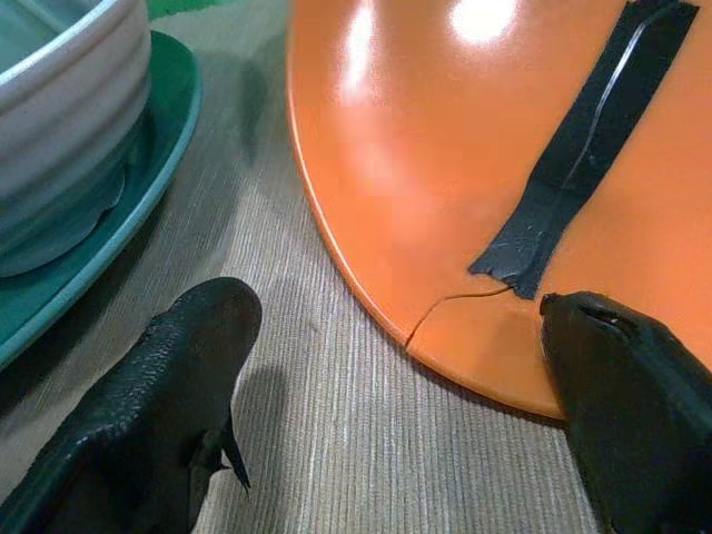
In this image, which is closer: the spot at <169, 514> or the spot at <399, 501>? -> The spot at <169, 514>
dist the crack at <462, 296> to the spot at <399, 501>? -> 1.9 inches
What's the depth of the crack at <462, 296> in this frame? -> 4.4 inches
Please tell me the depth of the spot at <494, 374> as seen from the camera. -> 3.9 inches
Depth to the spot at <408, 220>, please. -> 5.0 inches
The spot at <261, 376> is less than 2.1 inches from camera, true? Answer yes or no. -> No
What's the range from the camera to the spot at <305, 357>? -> 4.5 inches
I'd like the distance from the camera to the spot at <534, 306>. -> 4.3 inches
